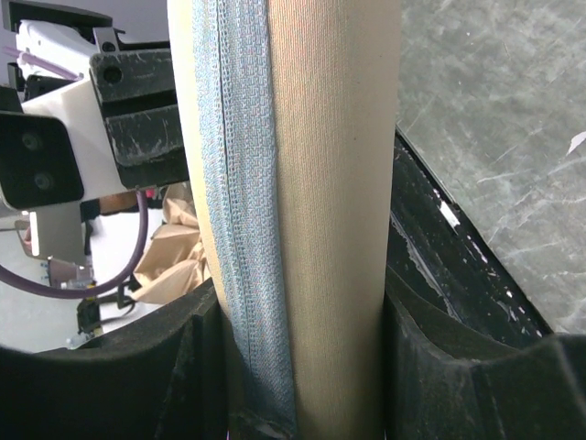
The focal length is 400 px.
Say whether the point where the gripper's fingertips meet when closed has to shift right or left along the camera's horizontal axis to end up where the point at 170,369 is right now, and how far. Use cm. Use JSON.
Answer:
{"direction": "left", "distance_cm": 2.8}

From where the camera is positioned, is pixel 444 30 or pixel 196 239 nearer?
pixel 444 30

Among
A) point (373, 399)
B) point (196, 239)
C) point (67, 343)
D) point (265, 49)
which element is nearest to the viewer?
point (265, 49)

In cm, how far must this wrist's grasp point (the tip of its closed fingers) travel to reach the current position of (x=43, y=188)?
12.6

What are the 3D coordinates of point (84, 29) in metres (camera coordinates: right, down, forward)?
(-0.238, -0.218, 0.472)

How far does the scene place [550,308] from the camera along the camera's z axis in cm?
30.5

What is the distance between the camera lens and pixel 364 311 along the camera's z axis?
0.310 feet

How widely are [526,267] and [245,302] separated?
1.022 feet

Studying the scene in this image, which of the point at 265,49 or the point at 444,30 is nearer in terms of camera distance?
the point at 265,49

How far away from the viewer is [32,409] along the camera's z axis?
4.5 centimetres

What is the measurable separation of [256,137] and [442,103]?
1.183ft

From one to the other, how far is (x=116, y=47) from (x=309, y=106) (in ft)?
0.519

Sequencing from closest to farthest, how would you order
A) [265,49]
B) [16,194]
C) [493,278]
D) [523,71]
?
1. [265,49]
2. [16,194]
3. [523,71]
4. [493,278]

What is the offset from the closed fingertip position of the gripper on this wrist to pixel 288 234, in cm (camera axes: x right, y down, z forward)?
(-0.8, -1.5, -6.3)

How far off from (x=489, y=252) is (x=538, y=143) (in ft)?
0.343

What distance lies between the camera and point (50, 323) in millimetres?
2660

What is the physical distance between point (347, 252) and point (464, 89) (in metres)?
0.343

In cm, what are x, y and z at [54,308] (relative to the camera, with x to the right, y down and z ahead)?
(-154.3, 57.4, 270.8)

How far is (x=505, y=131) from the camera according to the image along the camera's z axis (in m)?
0.331

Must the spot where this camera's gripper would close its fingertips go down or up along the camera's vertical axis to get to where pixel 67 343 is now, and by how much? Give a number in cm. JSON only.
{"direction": "down", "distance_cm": 75.8}

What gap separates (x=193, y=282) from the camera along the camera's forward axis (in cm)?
82.3

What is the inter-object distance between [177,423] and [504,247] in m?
0.337

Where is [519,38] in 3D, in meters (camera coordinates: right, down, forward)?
(0.191, -0.153, 0.316)

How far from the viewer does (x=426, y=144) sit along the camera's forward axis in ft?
1.350

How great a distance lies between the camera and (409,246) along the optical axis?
1.419 feet

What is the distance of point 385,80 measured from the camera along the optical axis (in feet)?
0.280

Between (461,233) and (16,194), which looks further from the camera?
(461,233)
